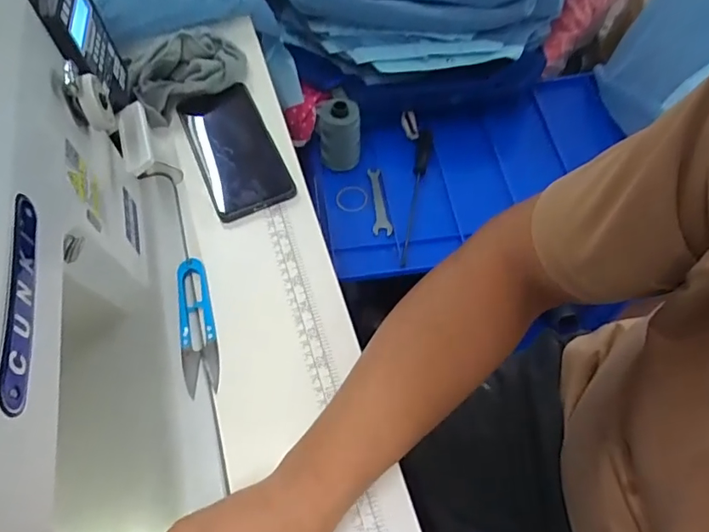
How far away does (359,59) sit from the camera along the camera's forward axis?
857 millimetres

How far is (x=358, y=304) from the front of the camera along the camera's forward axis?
1.08m

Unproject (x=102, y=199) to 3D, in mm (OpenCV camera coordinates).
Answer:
(-192, -51, 390)

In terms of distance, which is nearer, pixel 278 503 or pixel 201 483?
pixel 278 503

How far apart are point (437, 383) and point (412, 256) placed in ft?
1.41

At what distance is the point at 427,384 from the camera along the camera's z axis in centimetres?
34.1

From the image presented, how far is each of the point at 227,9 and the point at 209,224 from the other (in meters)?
0.30

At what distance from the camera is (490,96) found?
34.44 inches

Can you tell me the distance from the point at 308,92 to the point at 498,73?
1.088 ft

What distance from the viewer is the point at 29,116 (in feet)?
1.02

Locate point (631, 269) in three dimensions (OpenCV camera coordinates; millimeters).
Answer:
(163, 2, 301)

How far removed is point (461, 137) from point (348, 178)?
226mm

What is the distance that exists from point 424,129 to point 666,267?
649mm

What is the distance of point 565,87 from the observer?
37.92 inches

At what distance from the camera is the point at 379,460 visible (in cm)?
32.9

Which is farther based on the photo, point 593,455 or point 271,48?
point 271,48

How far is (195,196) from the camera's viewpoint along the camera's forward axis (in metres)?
0.49

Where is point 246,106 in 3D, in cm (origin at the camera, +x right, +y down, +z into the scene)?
(-11.4, -16.9, 54.2)

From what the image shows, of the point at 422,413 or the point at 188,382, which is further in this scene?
the point at 188,382

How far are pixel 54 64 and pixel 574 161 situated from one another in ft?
3.13

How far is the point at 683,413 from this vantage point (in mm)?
315

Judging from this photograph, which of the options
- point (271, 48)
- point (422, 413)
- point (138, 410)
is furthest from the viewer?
point (271, 48)

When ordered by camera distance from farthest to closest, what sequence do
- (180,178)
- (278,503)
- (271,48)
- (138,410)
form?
(271,48)
(180,178)
(138,410)
(278,503)
